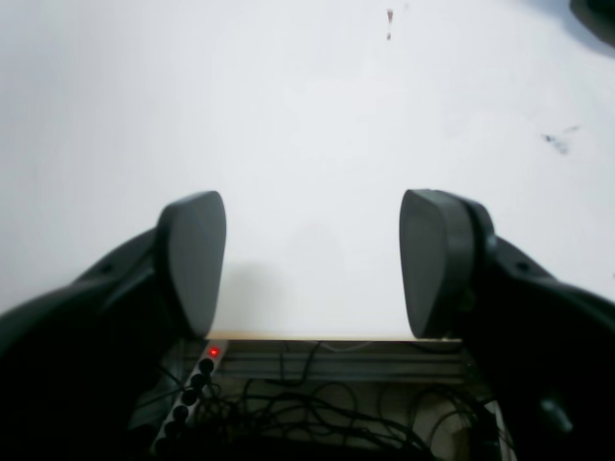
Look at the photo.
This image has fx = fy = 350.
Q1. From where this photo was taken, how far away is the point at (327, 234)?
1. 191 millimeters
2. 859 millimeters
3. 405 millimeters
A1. 1. 191 millimeters

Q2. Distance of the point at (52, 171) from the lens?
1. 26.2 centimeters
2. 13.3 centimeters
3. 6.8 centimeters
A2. 1. 26.2 centimeters

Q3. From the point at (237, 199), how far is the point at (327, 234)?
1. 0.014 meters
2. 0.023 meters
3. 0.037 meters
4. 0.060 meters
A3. 4. 0.060 meters

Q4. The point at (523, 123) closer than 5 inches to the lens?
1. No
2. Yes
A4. 1. No

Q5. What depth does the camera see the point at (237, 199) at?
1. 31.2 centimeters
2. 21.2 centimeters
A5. 2. 21.2 centimeters

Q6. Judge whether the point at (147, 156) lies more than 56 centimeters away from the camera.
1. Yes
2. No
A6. 2. No

